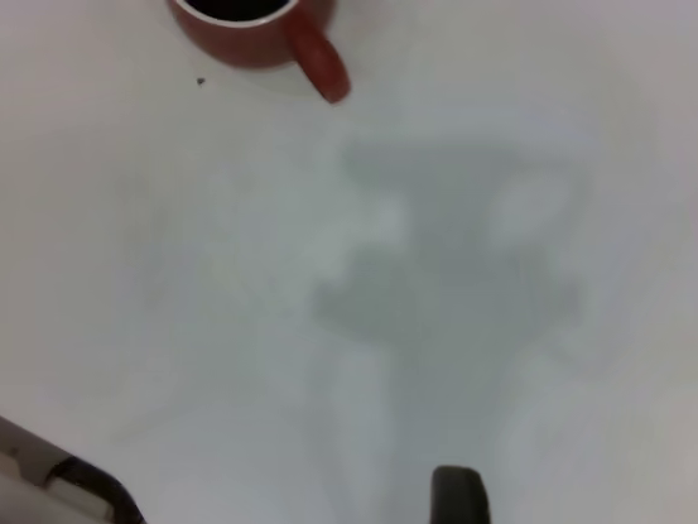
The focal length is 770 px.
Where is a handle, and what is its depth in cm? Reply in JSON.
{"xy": [314, 53], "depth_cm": 40.3}
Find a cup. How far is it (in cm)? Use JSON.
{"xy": [245, 32], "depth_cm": 38.8}
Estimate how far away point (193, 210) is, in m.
0.480
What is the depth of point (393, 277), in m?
0.486
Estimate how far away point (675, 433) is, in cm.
50.2
